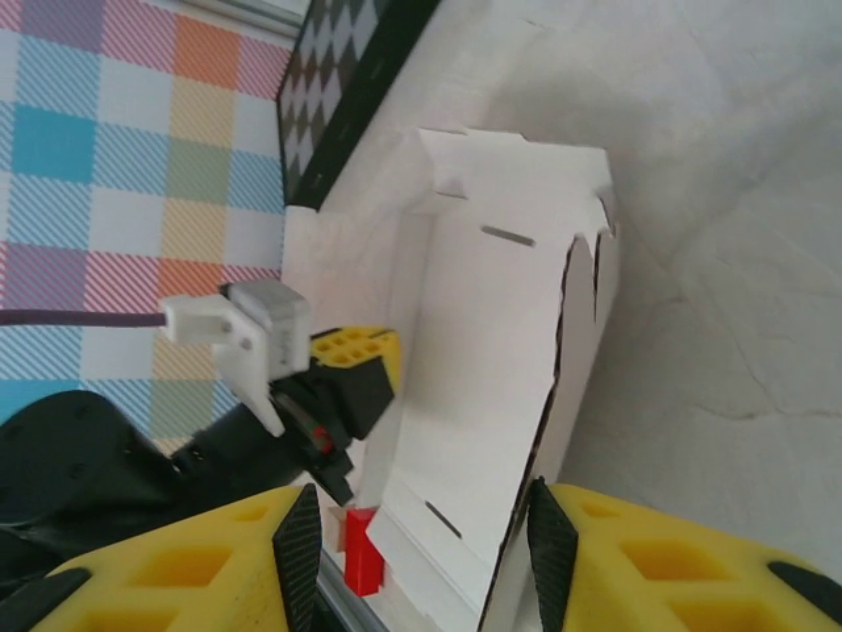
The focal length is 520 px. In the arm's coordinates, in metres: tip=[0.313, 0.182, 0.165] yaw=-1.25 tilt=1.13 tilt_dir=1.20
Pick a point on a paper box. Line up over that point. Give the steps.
Paper box: at (504, 275)
Going straight down, the gripper lands at: (821, 456)
Error right in the image ≈ -0.143 m
Error up in the image ≈ 0.092 m
Image right, in the arm's axes = (cos(yaw), sin(yaw)) = (cos(-1.25), sin(-1.25)) = (0.315, -0.949)
Image up, in the arm's axes = (-sin(yaw), cos(yaw)) = (0.949, 0.315)
Move = error right * image right + error up * image up = -0.143 * (0.315, -0.949) + 0.092 * (0.949, 0.315) = (0.042, 0.165) m
Target = tip + move = (0.313, 0.182) + (0.042, 0.165) = (0.355, 0.347) m
Length of the move = sqrt(0.042^2 + 0.165^2) = 0.170 m
Already lined up (within 0.02 m)? 0.170 >= 0.02, so no
